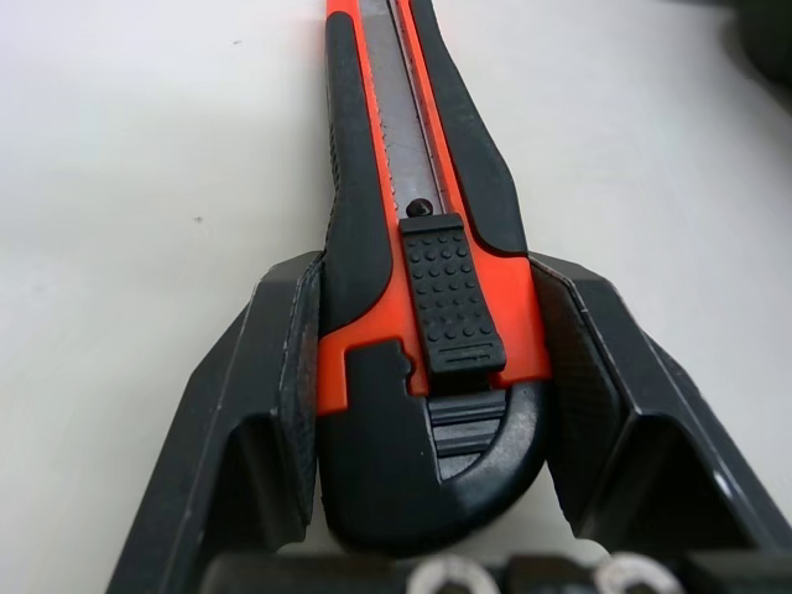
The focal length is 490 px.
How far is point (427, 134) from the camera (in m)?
0.101
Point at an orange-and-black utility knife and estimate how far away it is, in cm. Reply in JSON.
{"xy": [433, 376], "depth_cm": 7.1}
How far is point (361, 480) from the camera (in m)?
0.067
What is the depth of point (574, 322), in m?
0.067
